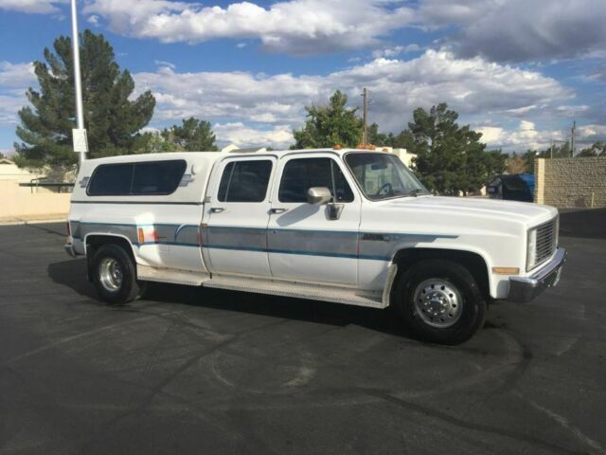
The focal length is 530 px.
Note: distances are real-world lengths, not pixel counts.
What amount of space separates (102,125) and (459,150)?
32.7 metres

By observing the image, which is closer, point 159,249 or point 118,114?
point 159,249

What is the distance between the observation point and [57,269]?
10414 mm

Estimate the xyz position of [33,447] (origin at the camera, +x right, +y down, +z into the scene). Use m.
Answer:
(-1.78, 1.45, 3.49)

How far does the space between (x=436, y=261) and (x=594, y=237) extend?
460 inches

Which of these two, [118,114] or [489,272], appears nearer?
[489,272]

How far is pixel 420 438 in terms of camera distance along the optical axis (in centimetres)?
350

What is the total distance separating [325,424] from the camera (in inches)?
146

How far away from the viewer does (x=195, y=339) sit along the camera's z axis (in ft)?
18.7

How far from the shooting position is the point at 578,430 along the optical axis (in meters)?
3.55

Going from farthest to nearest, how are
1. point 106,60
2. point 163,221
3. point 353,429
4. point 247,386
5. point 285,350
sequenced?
point 106,60, point 163,221, point 285,350, point 247,386, point 353,429

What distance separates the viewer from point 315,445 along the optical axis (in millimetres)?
3434

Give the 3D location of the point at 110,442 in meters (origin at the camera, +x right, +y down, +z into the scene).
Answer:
(-1.29, 1.44, 3.54)

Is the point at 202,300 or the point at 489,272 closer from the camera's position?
the point at 489,272

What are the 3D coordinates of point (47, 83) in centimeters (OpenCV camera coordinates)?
(-1612, -906, 3341)

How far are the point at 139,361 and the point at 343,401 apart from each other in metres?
2.11

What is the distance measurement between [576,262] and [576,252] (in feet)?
4.86

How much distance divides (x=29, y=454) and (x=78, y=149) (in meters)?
13.0

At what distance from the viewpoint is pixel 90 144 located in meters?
34.4

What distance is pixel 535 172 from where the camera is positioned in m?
35.9

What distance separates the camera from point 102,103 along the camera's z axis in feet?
112

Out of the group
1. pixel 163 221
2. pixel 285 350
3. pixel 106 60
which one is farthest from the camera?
pixel 106 60

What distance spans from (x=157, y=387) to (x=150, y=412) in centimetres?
48
